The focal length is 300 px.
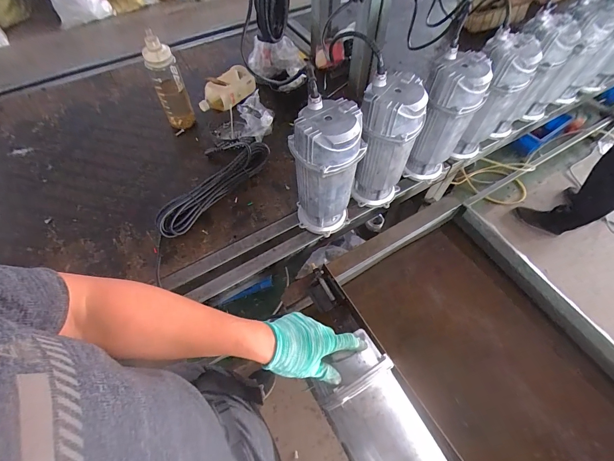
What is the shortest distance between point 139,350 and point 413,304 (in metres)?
0.627

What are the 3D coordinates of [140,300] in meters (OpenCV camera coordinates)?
(-0.206, 0.086, 0.365)

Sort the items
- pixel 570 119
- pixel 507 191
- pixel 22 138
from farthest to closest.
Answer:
pixel 570 119
pixel 507 191
pixel 22 138

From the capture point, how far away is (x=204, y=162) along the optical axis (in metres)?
0.894

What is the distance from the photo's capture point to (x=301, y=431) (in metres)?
1.208

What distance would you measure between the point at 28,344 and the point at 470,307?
81.1 cm

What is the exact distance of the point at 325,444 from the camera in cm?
118.1

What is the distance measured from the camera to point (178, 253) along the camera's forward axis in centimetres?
72.6

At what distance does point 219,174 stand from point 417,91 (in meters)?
0.508

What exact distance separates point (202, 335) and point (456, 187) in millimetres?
1819

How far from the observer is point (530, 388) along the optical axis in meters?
0.690

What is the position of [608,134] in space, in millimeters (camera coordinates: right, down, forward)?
(2054, -657, 2020)

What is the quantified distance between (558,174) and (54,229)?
2.544 metres

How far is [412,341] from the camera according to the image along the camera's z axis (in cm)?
73.7

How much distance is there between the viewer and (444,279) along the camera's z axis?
773 mm

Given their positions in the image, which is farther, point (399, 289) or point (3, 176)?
point (3, 176)

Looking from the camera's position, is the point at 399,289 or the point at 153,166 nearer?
the point at 399,289

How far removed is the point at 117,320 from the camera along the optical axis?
1.136ft

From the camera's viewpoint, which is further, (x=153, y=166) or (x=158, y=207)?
(x=153, y=166)

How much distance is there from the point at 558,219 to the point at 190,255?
6.296 feet

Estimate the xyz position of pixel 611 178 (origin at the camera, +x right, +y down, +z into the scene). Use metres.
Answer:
(1.397, -0.241, 1.361)

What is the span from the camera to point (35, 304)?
289 mm

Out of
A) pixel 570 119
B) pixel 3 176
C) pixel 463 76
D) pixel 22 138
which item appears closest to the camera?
pixel 463 76
